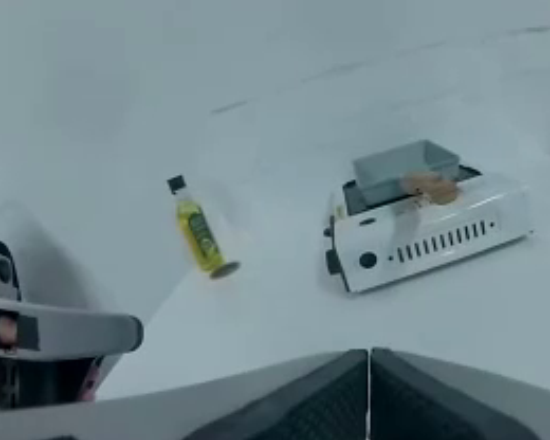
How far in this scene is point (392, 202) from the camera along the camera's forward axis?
44.3 centimetres

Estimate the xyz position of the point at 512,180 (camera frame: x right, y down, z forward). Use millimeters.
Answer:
(312, -50, 344)

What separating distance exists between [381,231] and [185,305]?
39.6 centimetres

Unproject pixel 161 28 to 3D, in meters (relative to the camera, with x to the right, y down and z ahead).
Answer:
(-0.271, -0.413, 0.659)

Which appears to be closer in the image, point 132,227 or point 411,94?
point 411,94

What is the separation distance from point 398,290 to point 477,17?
609mm

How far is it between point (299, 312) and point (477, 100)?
0.57 m

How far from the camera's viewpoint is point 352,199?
1.769 feet

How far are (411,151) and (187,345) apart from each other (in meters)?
0.53

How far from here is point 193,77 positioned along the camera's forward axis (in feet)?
2.23

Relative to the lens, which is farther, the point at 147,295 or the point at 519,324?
the point at 147,295

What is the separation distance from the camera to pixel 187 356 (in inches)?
17.41

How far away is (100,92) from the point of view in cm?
73.2

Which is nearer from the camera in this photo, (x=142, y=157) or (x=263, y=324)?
(x=263, y=324)

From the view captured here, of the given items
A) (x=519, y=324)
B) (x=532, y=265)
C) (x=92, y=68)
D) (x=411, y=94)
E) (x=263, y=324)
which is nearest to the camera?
(x=519, y=324)

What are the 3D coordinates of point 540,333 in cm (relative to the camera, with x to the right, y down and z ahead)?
(22.9, 11.0, 21.5)

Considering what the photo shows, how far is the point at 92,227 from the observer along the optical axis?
854mm

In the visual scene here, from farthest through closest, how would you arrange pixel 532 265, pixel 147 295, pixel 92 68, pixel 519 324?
1. pixel 147 295
2. pixel 92 68
3. pixel 532 265
4. pixel 519 324

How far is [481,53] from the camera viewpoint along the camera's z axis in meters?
0.54

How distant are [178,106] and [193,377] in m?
0.55

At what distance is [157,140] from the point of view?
0.74m

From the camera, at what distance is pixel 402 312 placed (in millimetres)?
339

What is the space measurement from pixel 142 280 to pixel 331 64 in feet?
2.35
